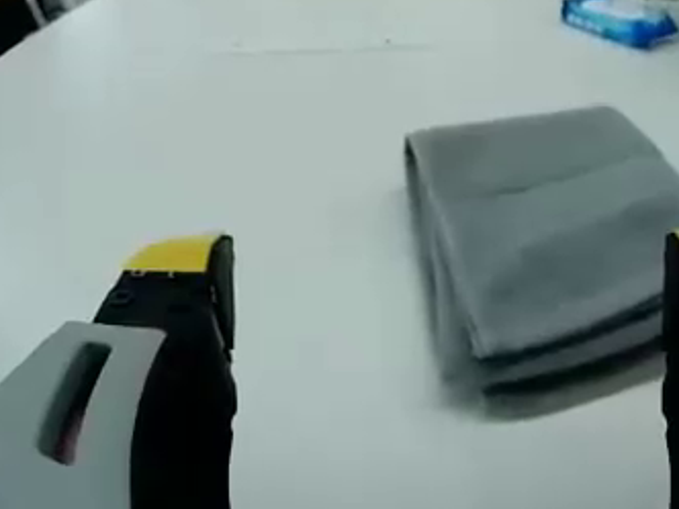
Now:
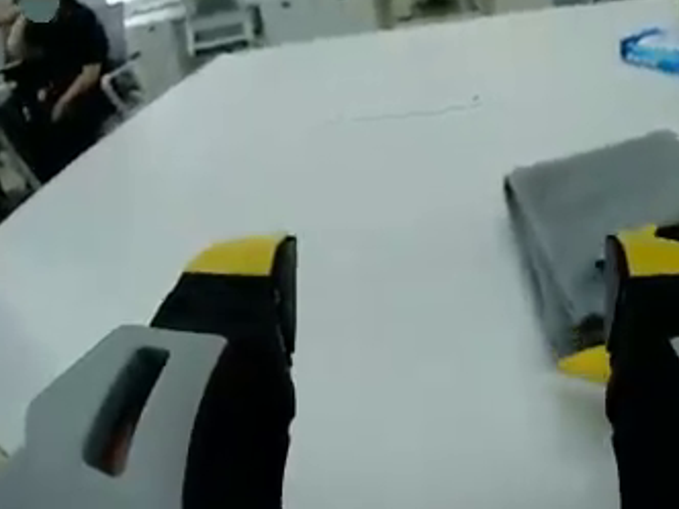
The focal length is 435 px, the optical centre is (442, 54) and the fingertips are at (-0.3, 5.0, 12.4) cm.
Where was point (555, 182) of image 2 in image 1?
[466, 150]
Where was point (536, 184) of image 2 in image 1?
[440, 150]
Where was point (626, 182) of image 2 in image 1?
[555, 161]
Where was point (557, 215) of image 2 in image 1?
[465, 192]
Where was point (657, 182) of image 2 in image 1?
[592, 166]
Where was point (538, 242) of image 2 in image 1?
[437, 225]
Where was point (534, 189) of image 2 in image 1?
[437, 154]
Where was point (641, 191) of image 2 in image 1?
[571, 173]
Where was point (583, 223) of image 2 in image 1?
[498, 208]
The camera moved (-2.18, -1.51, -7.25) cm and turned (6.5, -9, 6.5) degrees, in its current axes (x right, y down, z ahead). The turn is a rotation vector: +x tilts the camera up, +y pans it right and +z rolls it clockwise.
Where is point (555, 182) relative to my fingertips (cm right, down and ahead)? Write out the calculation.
In image 1: (466, 150)
Lens distortion: too large to triangulate
Depth by eye ≈ 33.0 cm
Right of the camera ≈ 9.0 cm
Down from the camera ≈ 10.3 cm
Offset = (right, down, depth) - fingertips = (9.0, 10.3, 33.0) - (-0.3, 5.0, 12.4) = (9.3, 5.3, 20.6) cm
Would the fingertips close on that exact spot? no
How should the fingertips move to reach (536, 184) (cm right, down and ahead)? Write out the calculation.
In image 1: (440, 150)
Lens distortion: too large to triangulate
Depth by eye ≈ 33.3 cm
Right of the camera ≈ 7.6 cm
Down from the camera ≈ 10.5 cm
Offset = (right, down, depth) - fingertips = (7.6, 10.5, 33.3) - (-0.3, 5.0, 12.4) = (7.9, 5.5, 20.9) cm
Would the fingertips close on that exact spot? no
